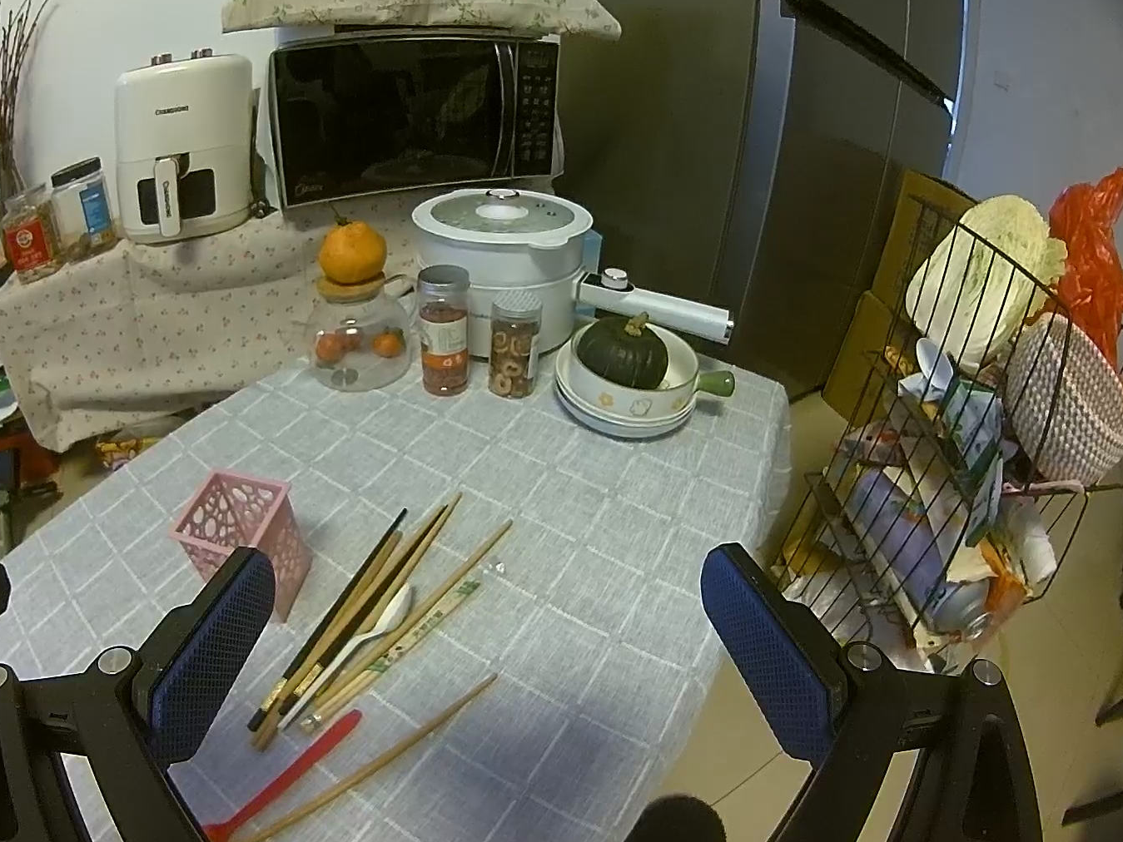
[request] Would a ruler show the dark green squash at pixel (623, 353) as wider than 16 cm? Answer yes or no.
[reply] no
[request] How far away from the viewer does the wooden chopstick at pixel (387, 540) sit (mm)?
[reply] 442 mm
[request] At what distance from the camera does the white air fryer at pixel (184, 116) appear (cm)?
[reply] 55.8 cm
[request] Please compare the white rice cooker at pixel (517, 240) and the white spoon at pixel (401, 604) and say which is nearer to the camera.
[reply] the white spoon
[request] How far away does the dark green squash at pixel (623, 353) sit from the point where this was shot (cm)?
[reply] 52.3 cm
